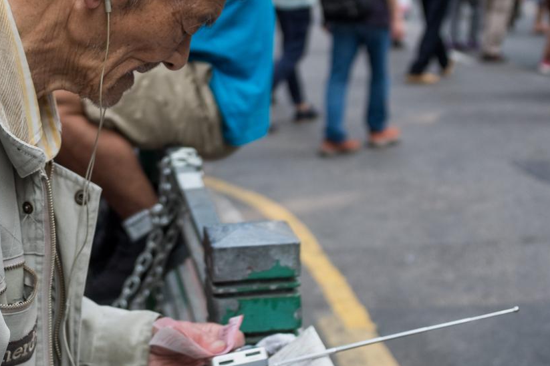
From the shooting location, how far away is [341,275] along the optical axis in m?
5.79

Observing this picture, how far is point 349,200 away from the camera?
7.21 meters

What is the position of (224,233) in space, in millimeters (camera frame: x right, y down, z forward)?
(-100, 99, 2229)

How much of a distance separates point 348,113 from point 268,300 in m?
7.87

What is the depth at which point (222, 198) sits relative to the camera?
7.27 m

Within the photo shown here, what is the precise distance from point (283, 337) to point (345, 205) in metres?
4.96

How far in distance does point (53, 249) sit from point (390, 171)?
6335 mm

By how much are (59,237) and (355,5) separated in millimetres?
6646

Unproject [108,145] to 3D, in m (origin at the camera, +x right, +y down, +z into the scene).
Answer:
(-0.50, -0.11, 3.42)

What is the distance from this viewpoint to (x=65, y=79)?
1657mm

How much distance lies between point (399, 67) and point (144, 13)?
11.3 metres

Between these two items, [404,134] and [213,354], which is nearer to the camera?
[213,354]

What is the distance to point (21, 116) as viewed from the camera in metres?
1.54

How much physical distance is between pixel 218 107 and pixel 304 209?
139 inches

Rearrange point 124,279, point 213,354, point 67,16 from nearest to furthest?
point 67,16, point 213,354, point 124,279

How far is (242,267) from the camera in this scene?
219 centimetres

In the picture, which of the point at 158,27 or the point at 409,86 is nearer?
the point at 158,27

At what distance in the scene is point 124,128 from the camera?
3.47 meters

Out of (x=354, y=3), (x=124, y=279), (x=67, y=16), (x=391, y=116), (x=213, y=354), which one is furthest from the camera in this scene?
(x=391, y=116)

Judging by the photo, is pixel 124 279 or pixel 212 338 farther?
pixel 124 279

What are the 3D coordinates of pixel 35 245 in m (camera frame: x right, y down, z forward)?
(-0.34, 0.09, 1.61)

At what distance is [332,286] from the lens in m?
5.63

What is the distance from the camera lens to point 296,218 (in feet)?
22.4
